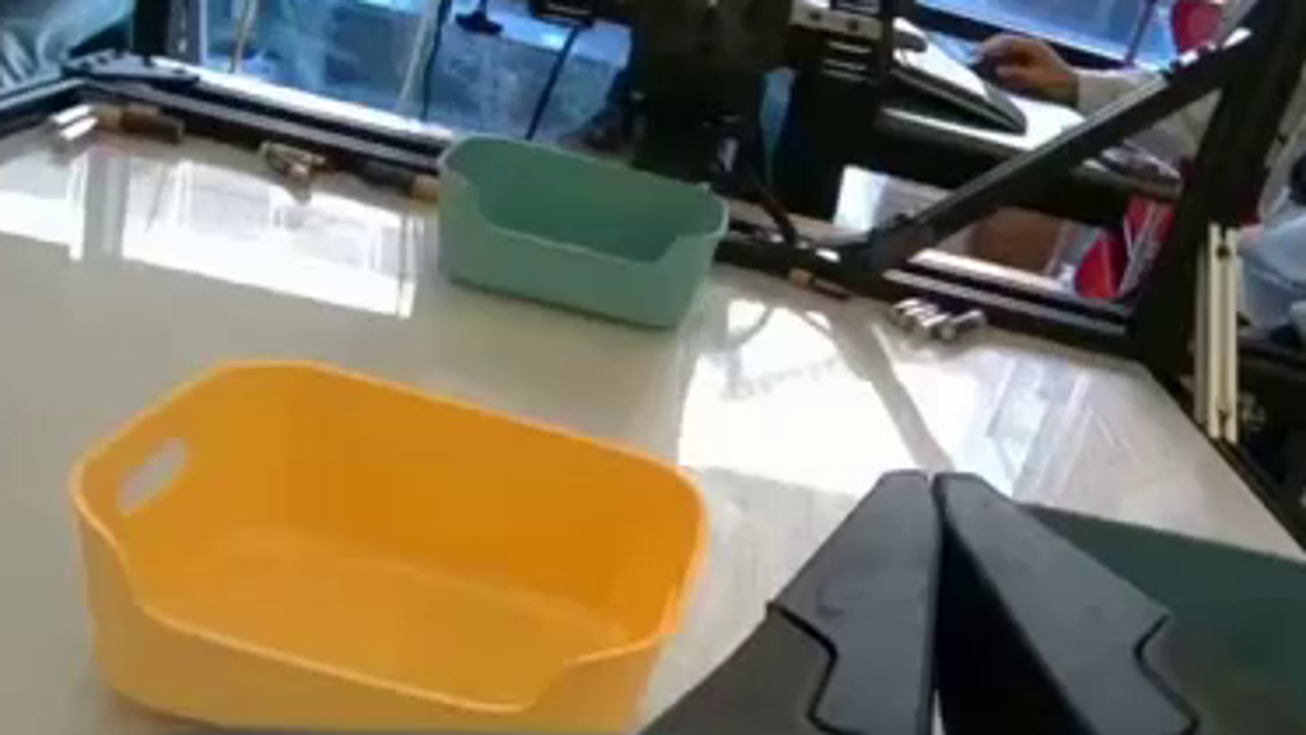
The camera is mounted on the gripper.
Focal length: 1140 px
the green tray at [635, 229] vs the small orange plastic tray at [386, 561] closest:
the small orange plastic tray
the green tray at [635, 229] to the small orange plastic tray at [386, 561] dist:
36 cm
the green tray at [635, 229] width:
14 cm
